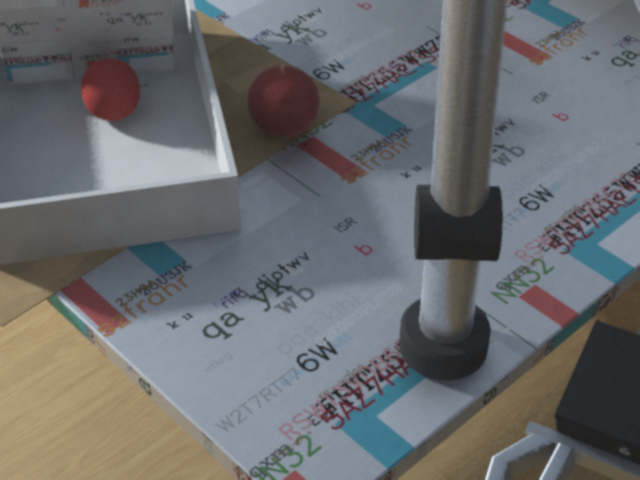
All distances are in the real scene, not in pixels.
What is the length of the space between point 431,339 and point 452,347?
0.021 meters

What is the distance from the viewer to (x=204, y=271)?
119.4 centimetres

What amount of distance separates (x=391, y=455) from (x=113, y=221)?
379 millimetres

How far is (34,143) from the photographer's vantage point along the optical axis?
4.381ft

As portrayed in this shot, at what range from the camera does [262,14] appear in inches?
60.52

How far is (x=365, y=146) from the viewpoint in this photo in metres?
1.339

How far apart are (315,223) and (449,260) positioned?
0.270m

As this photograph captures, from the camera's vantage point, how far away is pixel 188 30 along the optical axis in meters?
1.477

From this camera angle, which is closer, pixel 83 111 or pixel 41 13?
pixel 41 13

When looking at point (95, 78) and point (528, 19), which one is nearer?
point (95, 78)

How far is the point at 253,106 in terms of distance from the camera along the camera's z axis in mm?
1312

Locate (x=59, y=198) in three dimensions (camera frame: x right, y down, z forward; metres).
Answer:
(-0.258, -0.041, 1.159)

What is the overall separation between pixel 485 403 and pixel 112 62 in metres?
0.575

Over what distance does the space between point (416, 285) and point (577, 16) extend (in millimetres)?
546

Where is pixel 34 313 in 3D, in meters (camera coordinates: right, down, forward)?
(-0.494, 0.127, 2.026)

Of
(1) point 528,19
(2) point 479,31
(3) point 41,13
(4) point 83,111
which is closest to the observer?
(2) point 479,31

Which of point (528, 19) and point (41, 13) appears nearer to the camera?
point (41, 13)

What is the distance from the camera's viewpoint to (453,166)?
3.118 feet

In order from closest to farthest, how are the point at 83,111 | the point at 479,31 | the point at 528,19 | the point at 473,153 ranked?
1. the point at 479,31
2. the point at 473,153
3. the point at 83,111
4. the point at 528,19

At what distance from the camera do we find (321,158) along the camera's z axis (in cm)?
132.4

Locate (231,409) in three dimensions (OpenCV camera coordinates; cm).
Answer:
(-8.0, 15.4, 106.6)

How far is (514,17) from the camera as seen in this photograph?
1532 millimetres

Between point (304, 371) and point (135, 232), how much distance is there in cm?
24.5
